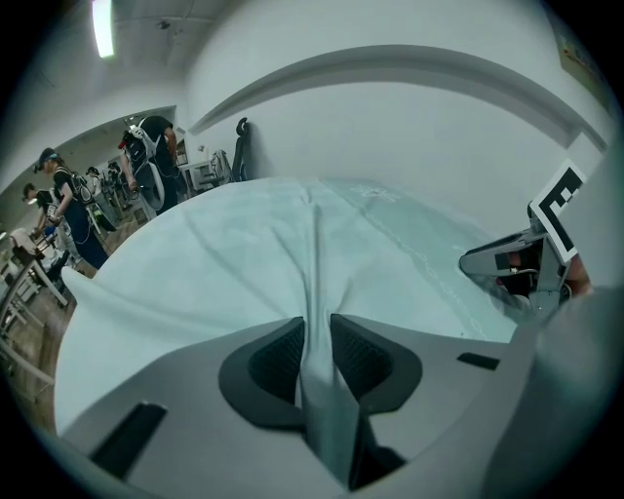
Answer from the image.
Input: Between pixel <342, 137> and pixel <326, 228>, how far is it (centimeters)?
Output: 92.3 centimeters
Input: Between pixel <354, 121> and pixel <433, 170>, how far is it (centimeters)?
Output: 54.5 centimeters
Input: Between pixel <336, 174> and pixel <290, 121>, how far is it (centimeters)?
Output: 60.5 centimeters
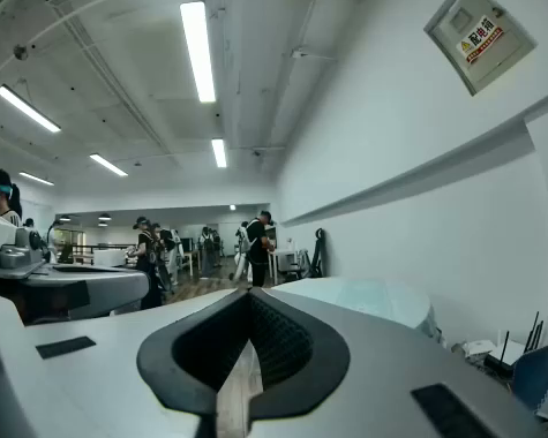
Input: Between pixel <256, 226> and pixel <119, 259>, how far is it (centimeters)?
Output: 224.8 centimeters
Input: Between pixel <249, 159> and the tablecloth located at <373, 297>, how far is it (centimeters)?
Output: 420.7 centimeters
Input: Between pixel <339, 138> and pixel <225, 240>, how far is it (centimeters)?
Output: 434.0 centimeters
